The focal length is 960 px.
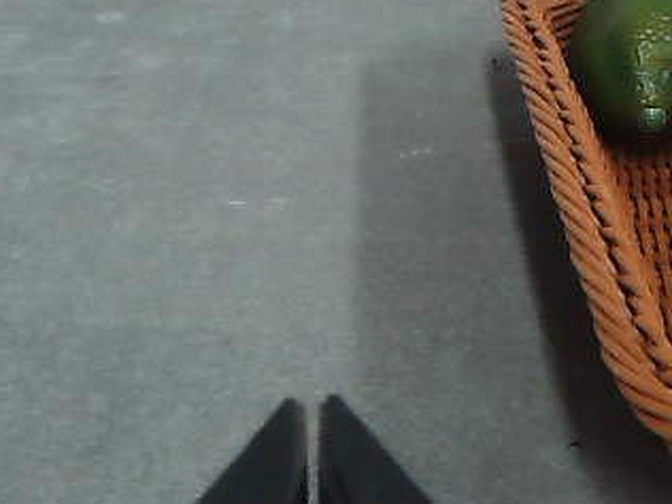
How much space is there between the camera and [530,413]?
0.928 ft

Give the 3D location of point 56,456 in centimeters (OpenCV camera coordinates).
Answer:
(-7.8, 5.7, 27.2)

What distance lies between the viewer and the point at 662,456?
0.883 feet

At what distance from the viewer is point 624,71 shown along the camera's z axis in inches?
13.90

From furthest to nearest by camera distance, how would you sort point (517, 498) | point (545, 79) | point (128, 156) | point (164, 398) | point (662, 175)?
point (128, 156) → point (662, 175) → point (545, 79) → point (164, 398) → point (517, 498)

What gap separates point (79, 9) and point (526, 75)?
30.4 centimetres

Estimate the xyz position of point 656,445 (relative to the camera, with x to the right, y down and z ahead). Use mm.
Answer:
(88, 53, 273)

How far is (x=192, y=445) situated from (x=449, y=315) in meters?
0.095

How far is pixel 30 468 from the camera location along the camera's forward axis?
0.269 m

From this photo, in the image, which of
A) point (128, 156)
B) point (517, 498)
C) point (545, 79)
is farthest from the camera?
point (128, 156)

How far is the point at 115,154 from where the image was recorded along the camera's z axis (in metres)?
0.406

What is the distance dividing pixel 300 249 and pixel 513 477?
0.120m

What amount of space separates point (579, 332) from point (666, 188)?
0.263 ft

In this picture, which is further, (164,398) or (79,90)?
(79,90)

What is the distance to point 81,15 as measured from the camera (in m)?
0.532

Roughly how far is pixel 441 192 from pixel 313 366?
110mm

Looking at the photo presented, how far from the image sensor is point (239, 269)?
34.1 cm

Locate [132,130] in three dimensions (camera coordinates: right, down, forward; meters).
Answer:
(-0.090, -0.054, 0.424)

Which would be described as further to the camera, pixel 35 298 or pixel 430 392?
pixel 35 298

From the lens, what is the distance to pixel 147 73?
0.470 meters

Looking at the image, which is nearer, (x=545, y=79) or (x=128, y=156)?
(x=545, y=79)

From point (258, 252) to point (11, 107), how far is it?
16.8 cm

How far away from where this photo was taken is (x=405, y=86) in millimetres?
455
